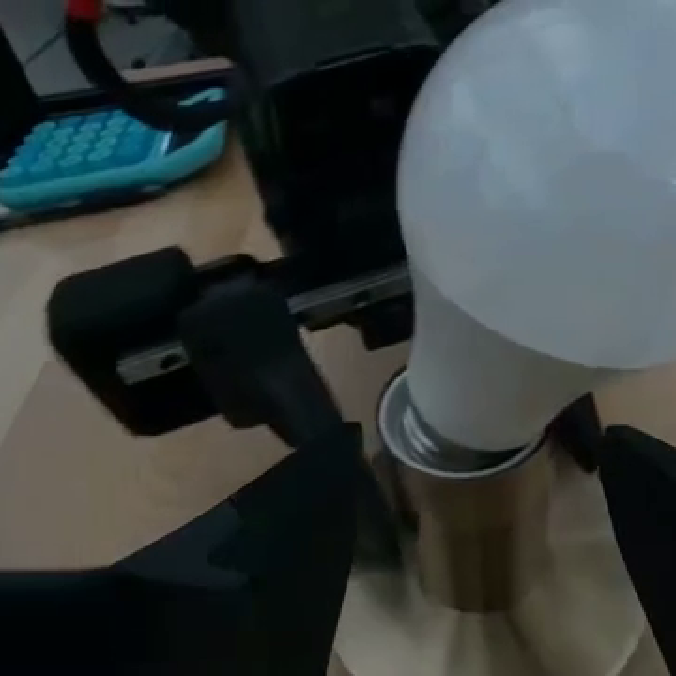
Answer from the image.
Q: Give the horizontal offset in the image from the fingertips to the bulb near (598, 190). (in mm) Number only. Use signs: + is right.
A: 11
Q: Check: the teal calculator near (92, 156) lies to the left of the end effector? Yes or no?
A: yes
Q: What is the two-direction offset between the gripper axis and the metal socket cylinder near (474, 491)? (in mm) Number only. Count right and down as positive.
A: [1, 27]
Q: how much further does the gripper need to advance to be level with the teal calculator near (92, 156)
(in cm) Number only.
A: 32.1
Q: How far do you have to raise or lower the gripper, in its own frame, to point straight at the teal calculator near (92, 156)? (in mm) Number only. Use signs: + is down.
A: -29
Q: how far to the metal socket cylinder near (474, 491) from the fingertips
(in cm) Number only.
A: 3.6
